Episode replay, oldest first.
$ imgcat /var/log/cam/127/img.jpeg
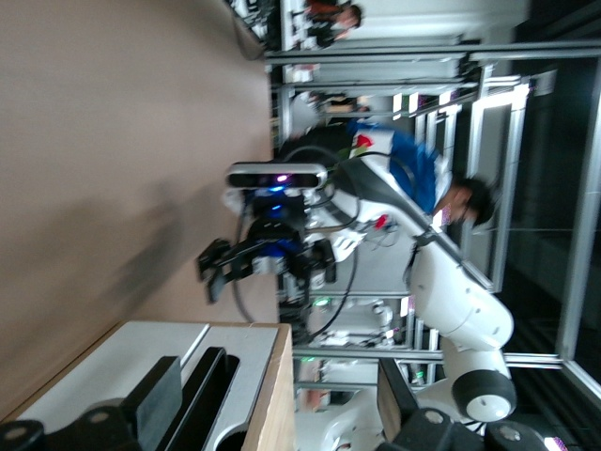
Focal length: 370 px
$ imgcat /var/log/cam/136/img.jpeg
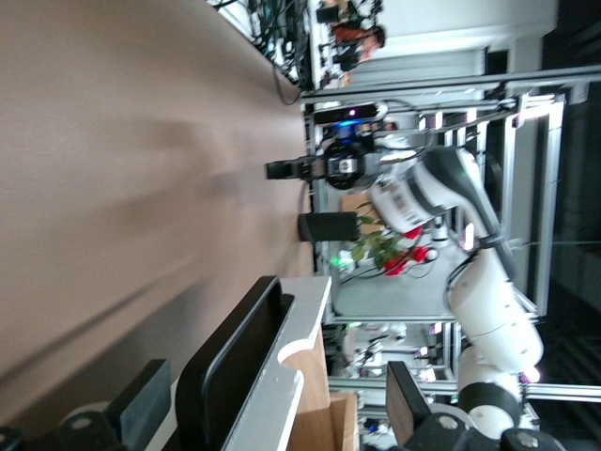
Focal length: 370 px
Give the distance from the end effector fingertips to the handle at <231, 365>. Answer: 2.6 inches
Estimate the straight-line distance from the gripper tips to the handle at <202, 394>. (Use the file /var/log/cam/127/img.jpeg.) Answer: 5.7 inches
